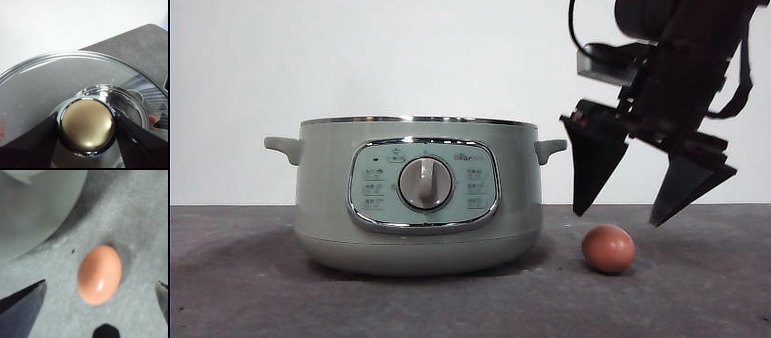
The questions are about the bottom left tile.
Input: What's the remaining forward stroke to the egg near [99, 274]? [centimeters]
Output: The axial distance from the jaws to the egg near [99, 274] is 1.4 cm.
